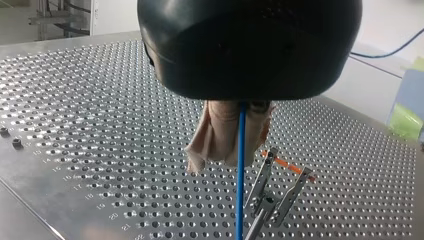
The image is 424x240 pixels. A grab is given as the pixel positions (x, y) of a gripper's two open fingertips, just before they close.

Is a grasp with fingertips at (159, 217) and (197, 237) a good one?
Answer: No

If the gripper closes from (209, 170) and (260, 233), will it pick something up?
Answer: Yes

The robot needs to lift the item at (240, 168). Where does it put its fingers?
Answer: [[214, 187], [252, 212]]

